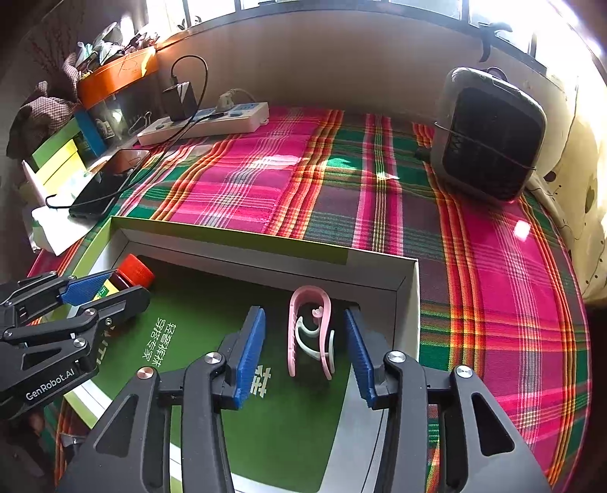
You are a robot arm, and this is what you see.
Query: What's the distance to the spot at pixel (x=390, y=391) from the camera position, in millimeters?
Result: 63 millimeters
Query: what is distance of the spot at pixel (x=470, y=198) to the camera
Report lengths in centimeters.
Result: 19.6 centimeters
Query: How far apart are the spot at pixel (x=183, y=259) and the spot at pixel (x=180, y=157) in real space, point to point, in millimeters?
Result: 192 millimeters
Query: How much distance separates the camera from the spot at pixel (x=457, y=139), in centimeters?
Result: 16.5 centimeters
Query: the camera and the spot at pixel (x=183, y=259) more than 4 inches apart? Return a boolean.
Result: true
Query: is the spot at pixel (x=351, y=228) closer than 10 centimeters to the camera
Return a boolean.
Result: false
